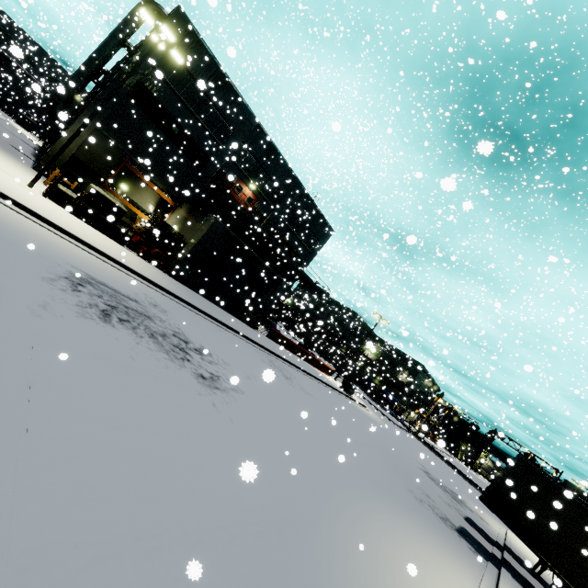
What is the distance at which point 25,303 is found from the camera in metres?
5.72

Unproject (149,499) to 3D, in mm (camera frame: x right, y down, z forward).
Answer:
(-1863, 2644, 3785)

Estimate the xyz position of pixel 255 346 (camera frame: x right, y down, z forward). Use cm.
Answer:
(-255, 353, 1967)

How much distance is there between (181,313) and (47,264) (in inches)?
238

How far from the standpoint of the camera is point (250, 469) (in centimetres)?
255

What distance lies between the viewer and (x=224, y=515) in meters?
4.42

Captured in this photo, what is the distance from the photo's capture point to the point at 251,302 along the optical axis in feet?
80.0

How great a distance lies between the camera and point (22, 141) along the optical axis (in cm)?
3102

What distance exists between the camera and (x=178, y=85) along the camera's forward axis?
22297 mm

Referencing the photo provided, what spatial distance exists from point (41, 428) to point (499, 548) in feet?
74.3

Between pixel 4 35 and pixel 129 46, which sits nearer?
pixel 129 46

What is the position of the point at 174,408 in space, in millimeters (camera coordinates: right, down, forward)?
(-2487, 2372, 6098)

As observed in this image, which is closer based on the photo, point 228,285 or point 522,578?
point 522,578

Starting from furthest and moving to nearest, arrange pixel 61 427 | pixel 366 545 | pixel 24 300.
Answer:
pixel 366 545
pixel 24 300
pixel 61 427

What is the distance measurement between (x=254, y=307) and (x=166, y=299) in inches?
437

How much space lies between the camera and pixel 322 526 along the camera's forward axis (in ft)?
19.8

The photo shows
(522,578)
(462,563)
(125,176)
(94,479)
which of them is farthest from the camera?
(125,176)

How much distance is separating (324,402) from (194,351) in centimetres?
1171

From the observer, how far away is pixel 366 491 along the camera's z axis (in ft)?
32.0

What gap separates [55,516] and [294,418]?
9.25m

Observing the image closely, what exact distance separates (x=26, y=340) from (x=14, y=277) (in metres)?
2.44

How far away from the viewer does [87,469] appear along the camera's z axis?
11.6ft

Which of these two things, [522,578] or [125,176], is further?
[125,176]
